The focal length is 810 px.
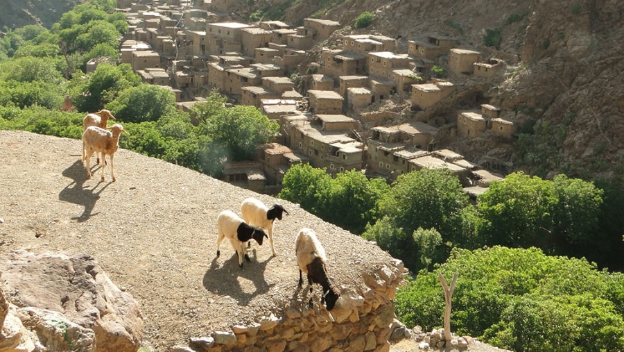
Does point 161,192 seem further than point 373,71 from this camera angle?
No

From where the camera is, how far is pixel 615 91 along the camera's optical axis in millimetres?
34938

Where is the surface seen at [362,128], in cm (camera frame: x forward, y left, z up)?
(3769, -237, 223)

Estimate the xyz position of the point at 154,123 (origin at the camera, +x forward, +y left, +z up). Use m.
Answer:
(36.47, 7.08, 2.38)

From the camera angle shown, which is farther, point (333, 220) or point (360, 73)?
point (360, 73)

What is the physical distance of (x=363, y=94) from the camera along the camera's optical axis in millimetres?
38875

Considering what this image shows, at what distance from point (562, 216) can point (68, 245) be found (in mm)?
22553

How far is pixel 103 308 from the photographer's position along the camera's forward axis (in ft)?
27.9

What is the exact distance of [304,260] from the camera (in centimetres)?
1023

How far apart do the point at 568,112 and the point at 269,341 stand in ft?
94.6

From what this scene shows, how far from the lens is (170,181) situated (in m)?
13.8

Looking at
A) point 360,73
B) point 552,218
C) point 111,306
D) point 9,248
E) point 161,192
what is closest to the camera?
point 111,306

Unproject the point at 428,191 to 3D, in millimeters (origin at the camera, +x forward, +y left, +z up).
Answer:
(30000, -4306, -566)

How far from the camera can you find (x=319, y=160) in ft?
116

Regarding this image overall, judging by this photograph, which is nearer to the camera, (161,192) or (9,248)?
(9,248)

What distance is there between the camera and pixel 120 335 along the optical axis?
27.8 ft

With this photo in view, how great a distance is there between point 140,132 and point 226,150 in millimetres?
3953

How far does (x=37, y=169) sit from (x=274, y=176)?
849 inches

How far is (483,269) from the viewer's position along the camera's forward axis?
69.7 ft

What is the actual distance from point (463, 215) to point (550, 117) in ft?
27.8

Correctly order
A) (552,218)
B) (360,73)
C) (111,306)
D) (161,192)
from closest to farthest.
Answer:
1. (111,306)
2. (161,192)
3. (552,218)
4. (360,73)

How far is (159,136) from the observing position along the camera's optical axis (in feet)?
109

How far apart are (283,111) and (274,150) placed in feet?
11.8
